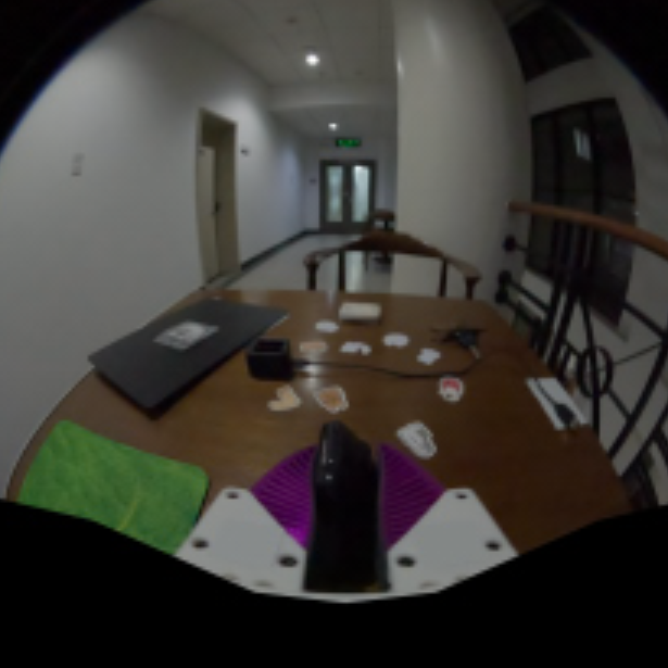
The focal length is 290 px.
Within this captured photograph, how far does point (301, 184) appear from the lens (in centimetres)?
568.2

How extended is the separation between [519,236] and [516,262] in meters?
0.15

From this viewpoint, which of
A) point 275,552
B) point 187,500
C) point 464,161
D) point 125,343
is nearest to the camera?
point 275,552

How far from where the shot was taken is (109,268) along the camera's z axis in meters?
1.39

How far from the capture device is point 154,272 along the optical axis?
191.1 cm

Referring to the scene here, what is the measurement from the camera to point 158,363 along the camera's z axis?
33.2 cm

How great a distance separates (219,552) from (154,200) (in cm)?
241.8

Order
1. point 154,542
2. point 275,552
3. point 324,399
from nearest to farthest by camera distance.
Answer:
1. point 275,552
2. point 154,542
3. point 324,399

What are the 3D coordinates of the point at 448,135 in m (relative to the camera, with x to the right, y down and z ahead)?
(0.551, -1.001, 1.071)

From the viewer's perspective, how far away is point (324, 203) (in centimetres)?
603.5

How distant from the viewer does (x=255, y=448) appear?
0.24 metres

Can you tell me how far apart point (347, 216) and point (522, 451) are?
21.425 ft

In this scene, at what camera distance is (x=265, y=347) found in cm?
34.8

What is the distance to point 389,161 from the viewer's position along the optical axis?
5360mm

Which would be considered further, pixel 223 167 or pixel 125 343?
pixel 223 167

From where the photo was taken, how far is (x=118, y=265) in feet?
4.89

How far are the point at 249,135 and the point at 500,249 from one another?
11.261ft

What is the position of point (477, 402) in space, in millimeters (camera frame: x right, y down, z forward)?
(162, 76, 287)

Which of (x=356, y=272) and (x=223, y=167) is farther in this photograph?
(x=356, y=272)

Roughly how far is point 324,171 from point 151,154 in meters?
4.95

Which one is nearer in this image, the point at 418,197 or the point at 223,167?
the point at 418,197

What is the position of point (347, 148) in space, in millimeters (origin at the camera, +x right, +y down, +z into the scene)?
(245, -4161, 5386)

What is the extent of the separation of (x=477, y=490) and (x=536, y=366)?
0.26 metres
